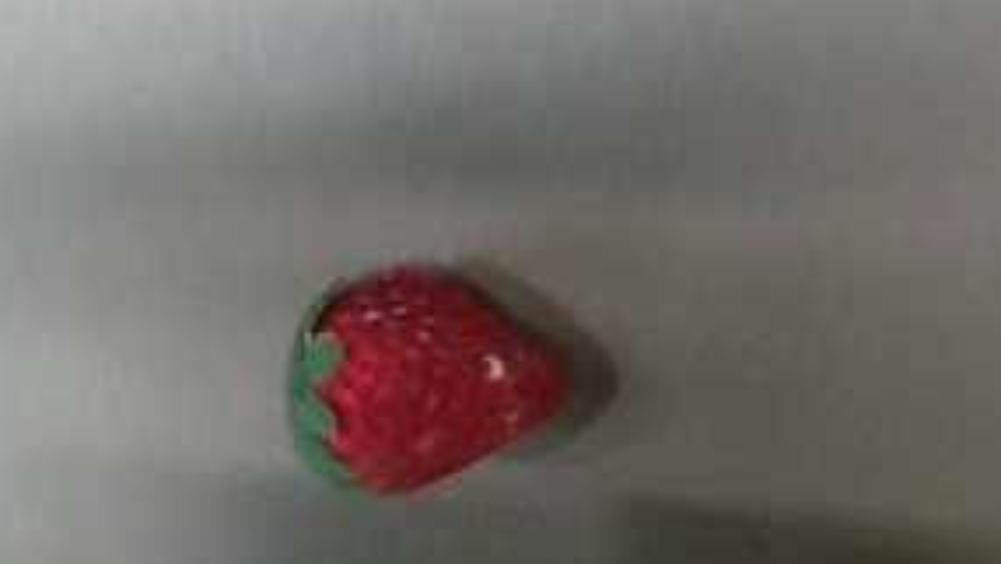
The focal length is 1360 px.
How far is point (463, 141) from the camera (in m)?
0.20
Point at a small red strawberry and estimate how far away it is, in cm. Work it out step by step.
Pixel: (414, 383)
Edge pixels: (293, 430), (509, 322)
Span in the image = sqrt((509 - 293)^2 + (430 - 322)^2) = 241 px
Real span: about 3.6 cm
Distance = focal length * real span / span in the image = 1360 * 3.6 / 241 = 20.3 cm
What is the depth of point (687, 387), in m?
0.19
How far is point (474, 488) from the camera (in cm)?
21.0
